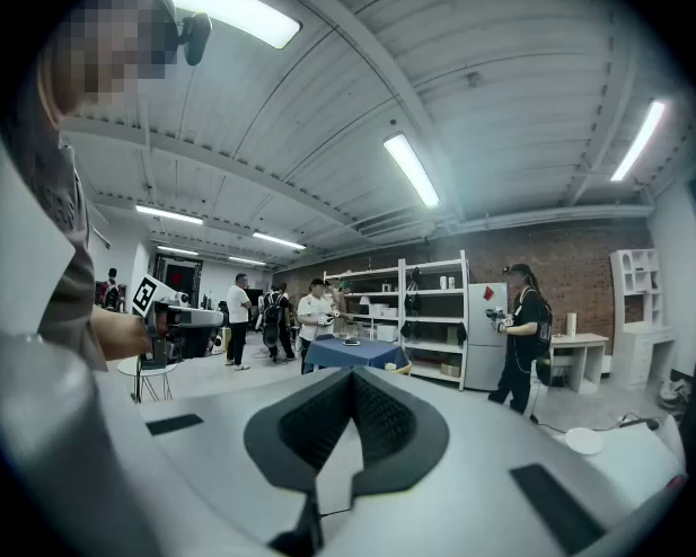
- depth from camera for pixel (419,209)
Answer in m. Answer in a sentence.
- Pixel (419,209) appears at a camera distance of 2.548 meters.
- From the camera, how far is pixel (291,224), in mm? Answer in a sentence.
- The depth of pixel (291,224) is 3619 millimeters.
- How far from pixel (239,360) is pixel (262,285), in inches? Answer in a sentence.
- The segment joining pixel (262,285) and pixel (239,360) has a length of 169.5 inches.
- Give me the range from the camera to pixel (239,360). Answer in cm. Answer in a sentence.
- In this image, the depth of pixel (239,360) is roughly 258.1 centimeters.
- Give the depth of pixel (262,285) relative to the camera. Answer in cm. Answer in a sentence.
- The distance between the lens and pixel (262,285) is 645.0 centimeters.
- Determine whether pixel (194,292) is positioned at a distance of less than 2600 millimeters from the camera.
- No
